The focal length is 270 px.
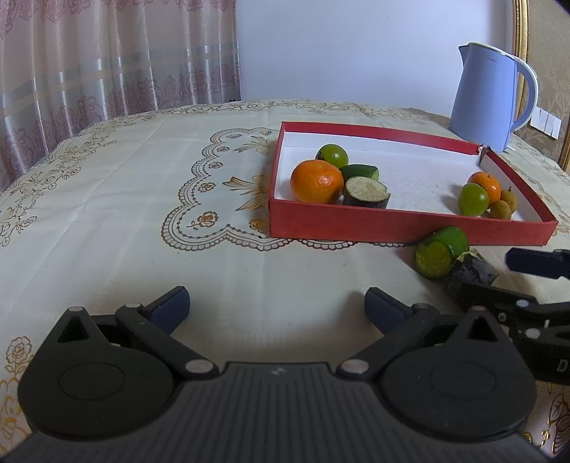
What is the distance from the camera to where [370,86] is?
3.126 ft

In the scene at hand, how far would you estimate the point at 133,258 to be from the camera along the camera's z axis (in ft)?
0.570

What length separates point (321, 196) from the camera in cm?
20.5

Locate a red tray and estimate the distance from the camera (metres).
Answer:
[392,228], 0.175 metres

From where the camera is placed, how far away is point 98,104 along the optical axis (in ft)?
1.951

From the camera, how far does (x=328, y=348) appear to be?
0.125 metres

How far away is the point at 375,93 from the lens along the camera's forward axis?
96.4cm

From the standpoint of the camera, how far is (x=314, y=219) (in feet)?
0.583

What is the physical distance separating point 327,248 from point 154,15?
94.7 cm

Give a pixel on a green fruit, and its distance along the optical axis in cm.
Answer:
[332, 154], 24.2 cm

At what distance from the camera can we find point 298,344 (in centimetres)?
12.7

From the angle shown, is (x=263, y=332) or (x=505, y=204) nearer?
(x=263, y=332)

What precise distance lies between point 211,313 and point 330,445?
11.6 cm

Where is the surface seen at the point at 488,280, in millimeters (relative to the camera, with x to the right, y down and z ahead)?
(121, 32, 117)

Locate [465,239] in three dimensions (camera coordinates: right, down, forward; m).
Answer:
(0.127, 0.009, 0.149)

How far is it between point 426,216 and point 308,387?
153 mm

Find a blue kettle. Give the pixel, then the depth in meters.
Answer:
(488, 96), 0.360 meters

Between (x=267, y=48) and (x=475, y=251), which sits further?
(x=267, y=48)

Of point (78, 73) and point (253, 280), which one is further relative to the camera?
point (78, 73)
